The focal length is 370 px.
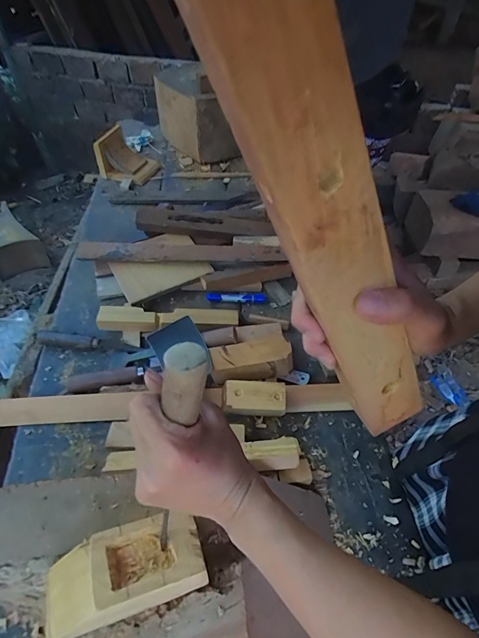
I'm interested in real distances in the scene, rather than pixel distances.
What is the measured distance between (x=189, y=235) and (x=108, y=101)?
1.362 metres

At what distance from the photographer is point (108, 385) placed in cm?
69.1

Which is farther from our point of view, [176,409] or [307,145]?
[176,409]

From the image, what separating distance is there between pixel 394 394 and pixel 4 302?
1727mm

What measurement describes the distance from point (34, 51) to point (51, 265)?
3.194ft

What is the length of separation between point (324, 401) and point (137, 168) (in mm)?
945

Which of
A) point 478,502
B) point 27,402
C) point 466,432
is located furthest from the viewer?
point 27,402

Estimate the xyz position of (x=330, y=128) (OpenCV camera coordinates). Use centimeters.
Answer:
(4.2, -8.7, 17.1)

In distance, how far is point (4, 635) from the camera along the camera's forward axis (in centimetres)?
46.6

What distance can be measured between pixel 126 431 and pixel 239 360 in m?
0.221

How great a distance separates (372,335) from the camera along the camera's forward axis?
0.826ft

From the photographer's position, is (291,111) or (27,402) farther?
(27,402)

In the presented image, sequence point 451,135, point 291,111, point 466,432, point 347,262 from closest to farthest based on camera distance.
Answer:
1. point 291,111
2. point 347,262
3. point 466,432
4. point 451,135

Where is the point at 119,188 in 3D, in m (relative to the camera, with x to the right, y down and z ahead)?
(-0.364, -0.397, 1.139)

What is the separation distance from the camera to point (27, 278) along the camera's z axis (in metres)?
1.737

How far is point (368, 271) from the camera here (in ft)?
0.729

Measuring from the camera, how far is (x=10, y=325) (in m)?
1.346

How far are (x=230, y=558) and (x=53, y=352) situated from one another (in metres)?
0.538

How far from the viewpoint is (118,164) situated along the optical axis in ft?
3.855

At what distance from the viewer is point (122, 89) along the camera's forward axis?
1.806 metres

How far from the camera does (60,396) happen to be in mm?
671

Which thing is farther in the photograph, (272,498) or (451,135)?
(451,135)

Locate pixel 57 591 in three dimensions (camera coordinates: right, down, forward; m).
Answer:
(-0.173, 0.258, 0.355)
